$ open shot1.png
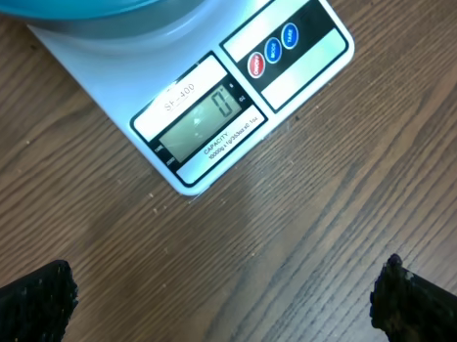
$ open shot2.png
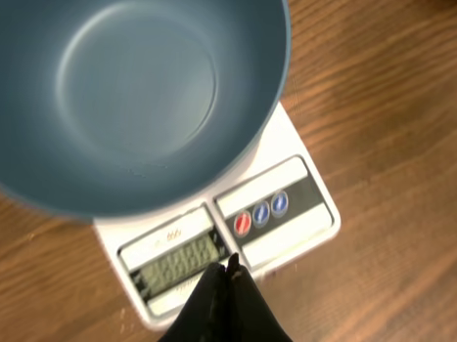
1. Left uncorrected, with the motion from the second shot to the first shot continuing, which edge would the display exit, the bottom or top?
top
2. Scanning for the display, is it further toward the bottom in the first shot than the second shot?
no
